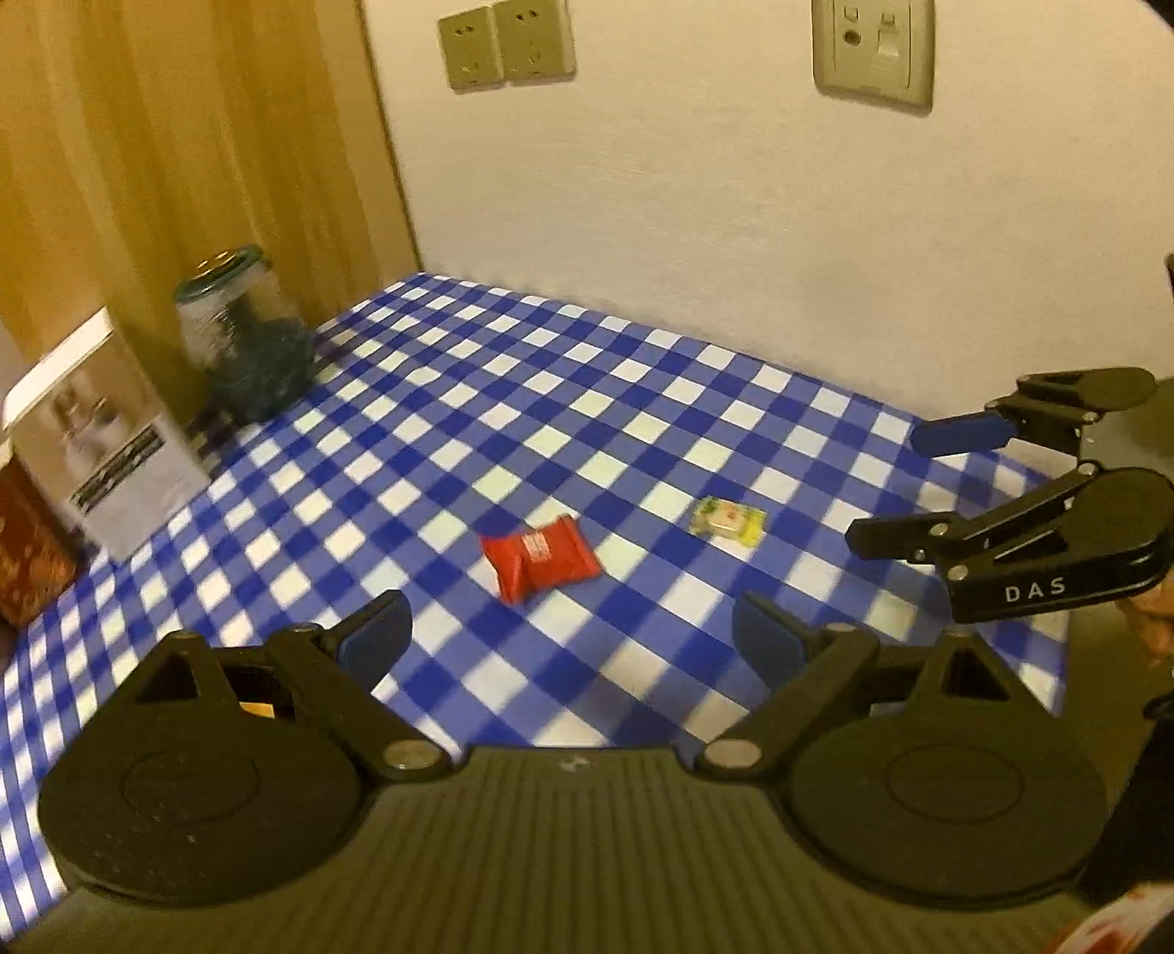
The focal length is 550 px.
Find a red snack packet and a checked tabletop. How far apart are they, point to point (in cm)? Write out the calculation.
Red snack packet: pixel (540, 567), depth ≈ 31.8 cm
Checked tabletop: pixel (513, 410), depth ≈ 46.4 cm
Gap across the image ≈ 11.1 cm
Depth gap = 46.4 − 31.8 = 14.6 cm
Distance = √(gap across the image² + depth gap²) = √(11.1² + 14.6²) = 18.3 cm
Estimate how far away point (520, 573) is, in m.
0.313
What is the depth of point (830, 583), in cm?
30.2
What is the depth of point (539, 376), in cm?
49.3
